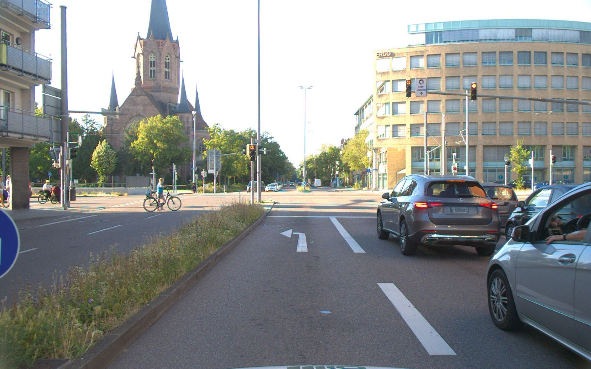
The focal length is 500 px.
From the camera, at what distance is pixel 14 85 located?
968 inches

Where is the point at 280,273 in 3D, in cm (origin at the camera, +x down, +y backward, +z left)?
(142, -807, 33)

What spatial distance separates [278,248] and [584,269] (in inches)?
301

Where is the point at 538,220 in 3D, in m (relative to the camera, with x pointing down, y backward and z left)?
(0.36, -4.85, -2.32)

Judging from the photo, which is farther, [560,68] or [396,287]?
[560,68]

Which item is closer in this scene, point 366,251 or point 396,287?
point 396,287

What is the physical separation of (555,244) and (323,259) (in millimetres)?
5650

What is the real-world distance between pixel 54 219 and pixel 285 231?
12.5 metres

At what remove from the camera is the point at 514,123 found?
7825 cm

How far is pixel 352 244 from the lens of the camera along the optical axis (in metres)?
12.0

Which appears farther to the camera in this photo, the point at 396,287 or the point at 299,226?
the point at 299,226

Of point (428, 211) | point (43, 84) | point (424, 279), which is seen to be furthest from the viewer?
point (43, 84)

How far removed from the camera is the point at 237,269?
333 inches

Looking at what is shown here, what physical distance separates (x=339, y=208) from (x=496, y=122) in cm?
6111

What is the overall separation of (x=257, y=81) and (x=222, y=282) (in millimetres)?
23871

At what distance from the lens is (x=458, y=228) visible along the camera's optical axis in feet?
31.4

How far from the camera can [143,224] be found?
1767 centimetres

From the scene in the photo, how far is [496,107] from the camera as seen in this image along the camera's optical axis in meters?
78.4

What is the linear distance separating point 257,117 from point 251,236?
17.5m

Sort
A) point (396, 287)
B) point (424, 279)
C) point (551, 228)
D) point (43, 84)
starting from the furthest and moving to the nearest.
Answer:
point (43, 84), point (424, 279), point (396, 287), point (551, 228)

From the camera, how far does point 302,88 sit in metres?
72.6

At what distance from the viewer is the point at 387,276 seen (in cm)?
801

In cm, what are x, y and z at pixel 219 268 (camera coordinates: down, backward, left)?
(142, -851, 139)
